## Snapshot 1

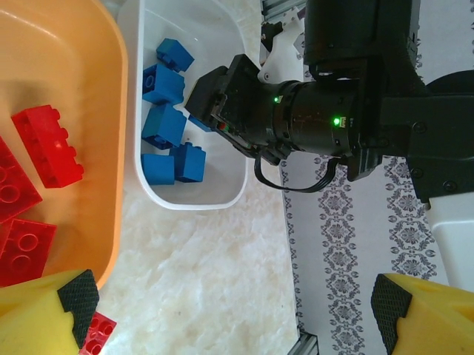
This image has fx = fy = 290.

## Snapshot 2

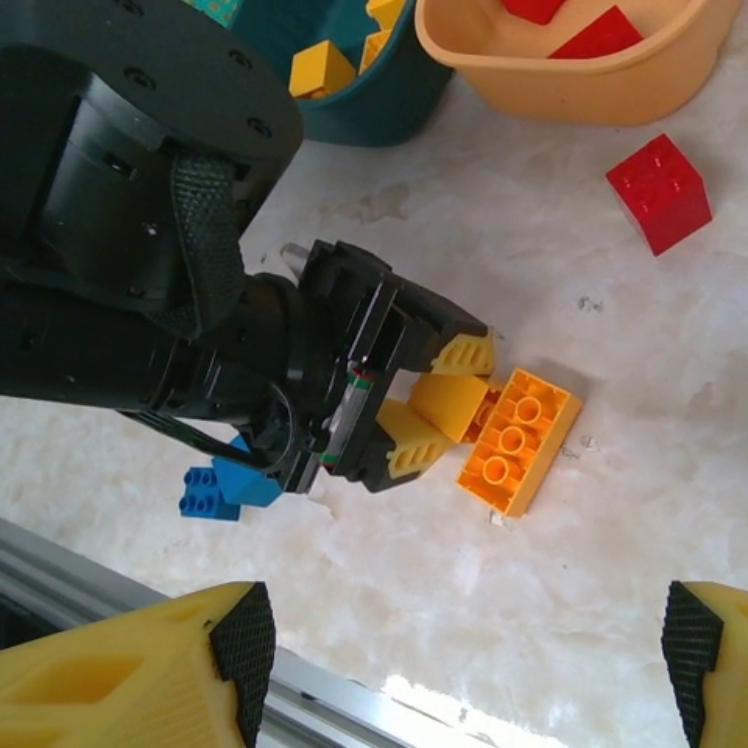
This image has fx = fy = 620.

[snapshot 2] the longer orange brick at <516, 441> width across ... 3.7 centimetres
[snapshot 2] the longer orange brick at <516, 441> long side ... 6.4 centimetres
